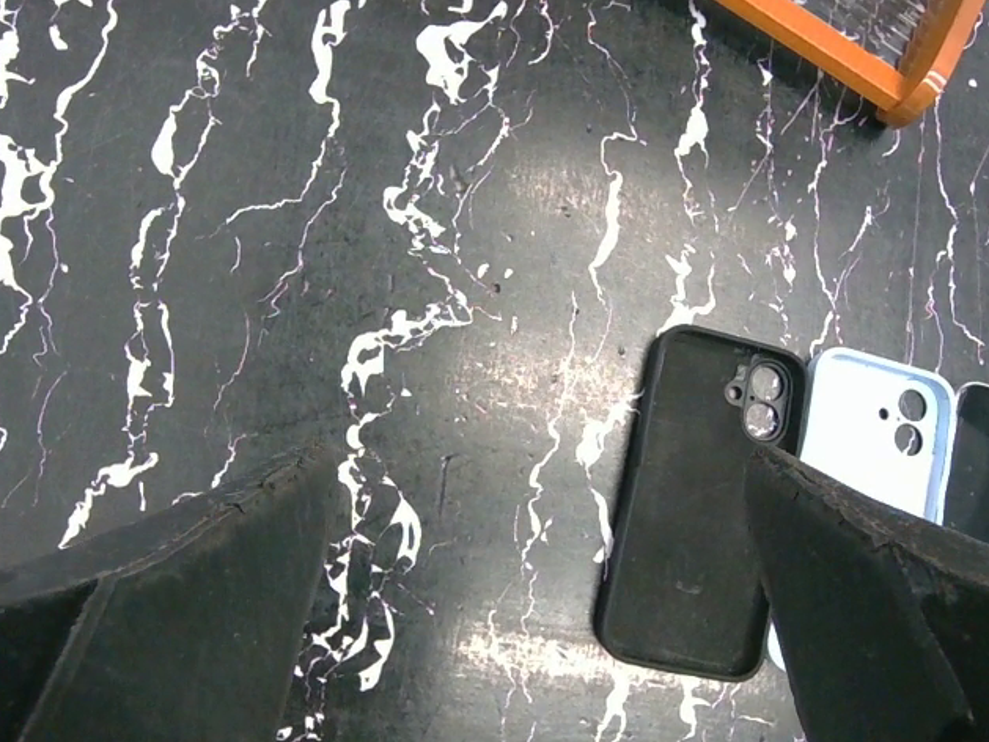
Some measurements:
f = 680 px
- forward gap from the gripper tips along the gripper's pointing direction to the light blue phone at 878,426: 0.109 m
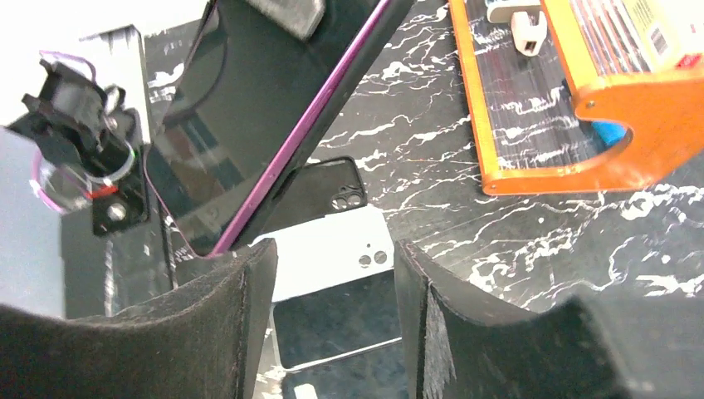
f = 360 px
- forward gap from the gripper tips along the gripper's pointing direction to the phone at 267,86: 0.037 m
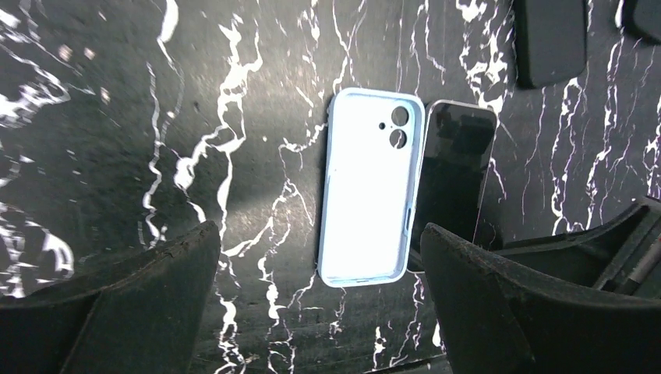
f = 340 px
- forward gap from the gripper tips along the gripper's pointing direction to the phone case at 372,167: 0.099 m
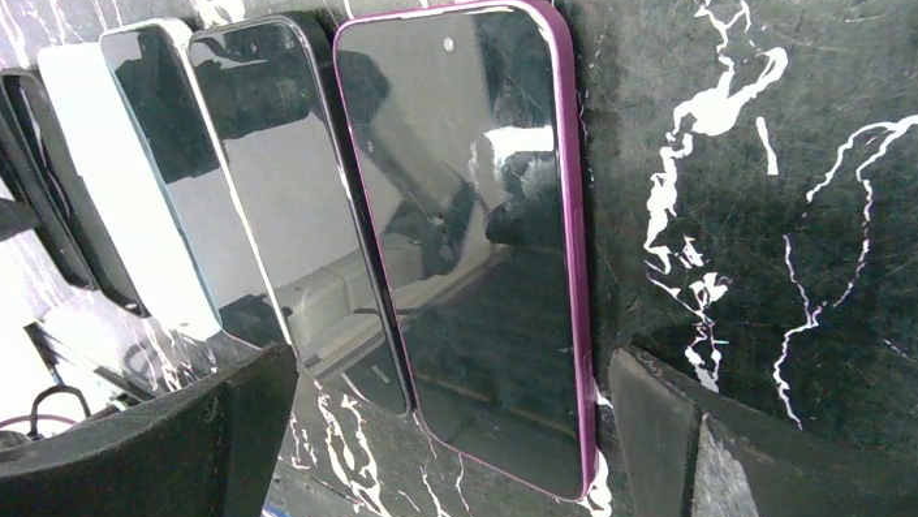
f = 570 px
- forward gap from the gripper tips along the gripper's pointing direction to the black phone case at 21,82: 0.228 m
